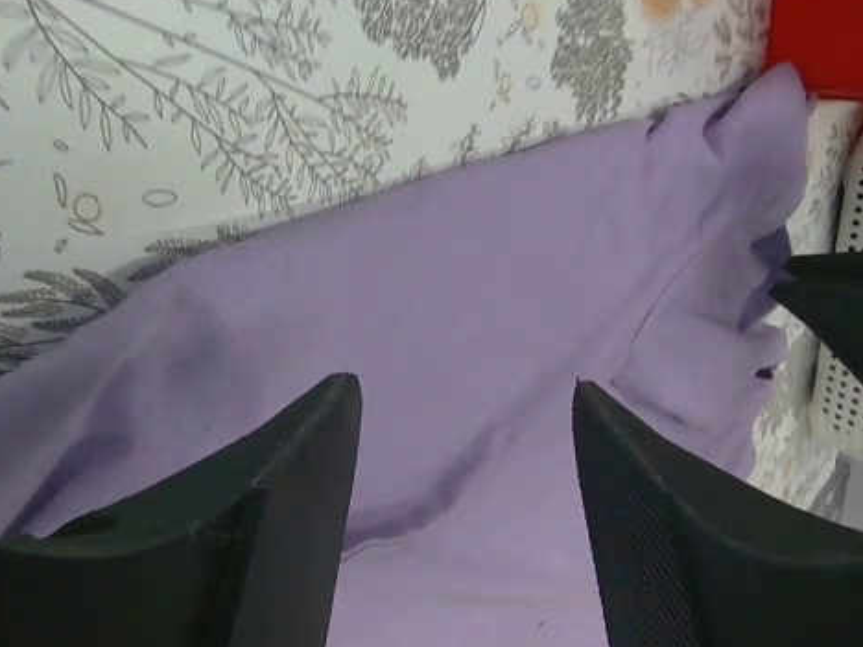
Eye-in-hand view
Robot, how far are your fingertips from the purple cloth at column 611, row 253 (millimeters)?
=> 196 millimeters
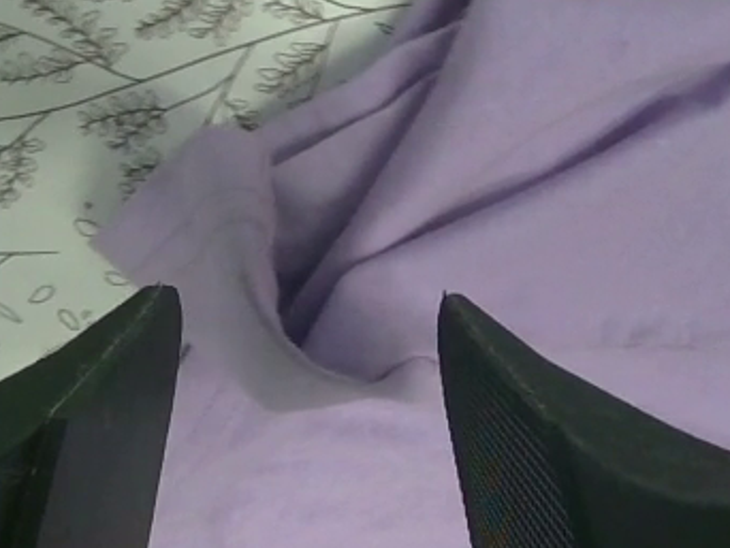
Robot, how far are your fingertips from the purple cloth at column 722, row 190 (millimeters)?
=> 145 millimeters
